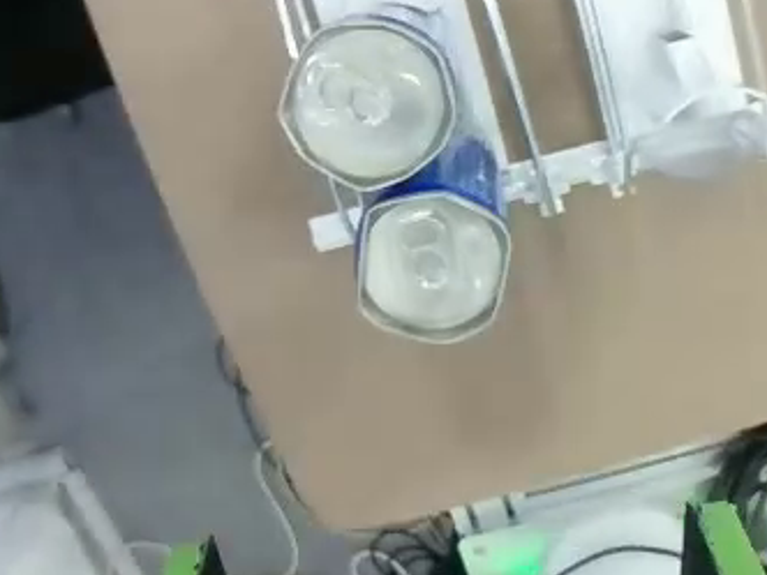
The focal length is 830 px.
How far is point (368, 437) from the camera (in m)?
0.45
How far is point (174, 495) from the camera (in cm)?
157.2
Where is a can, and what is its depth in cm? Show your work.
Location: (368, 86)
Endpoints: (287, 132), (451, 69)
Apparent size = sqrt((451 - 287)^2 + (132 - 69)^2) = 176 px
True size: about 5.2 cm
Distance from the camera = focal length * true size / apparent size = 830 * 5.2 / 176 = 24.5 cm
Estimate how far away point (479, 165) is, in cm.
29.9
